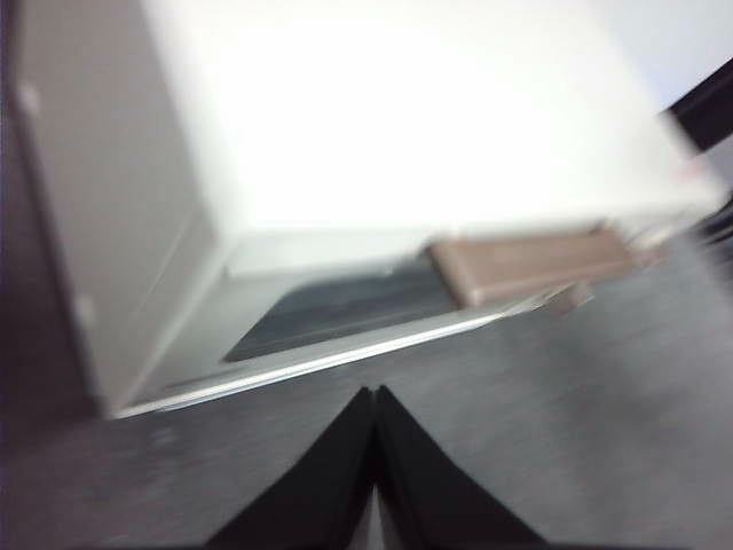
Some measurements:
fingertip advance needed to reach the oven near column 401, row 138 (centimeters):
7.1
